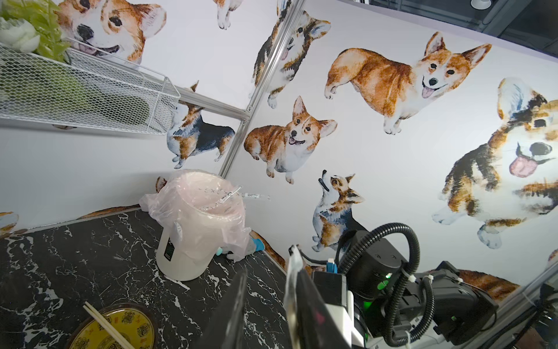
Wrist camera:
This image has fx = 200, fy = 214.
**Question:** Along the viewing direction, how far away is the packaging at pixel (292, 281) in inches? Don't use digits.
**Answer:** Three inches.

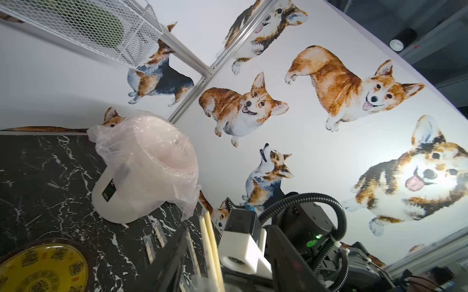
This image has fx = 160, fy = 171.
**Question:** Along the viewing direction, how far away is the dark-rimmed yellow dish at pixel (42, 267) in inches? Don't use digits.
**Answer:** Twelve inches.

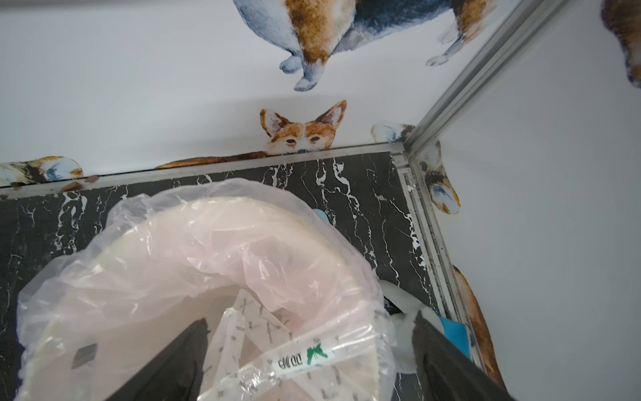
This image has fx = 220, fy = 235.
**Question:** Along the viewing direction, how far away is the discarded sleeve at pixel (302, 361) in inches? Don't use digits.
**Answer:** Six inches.

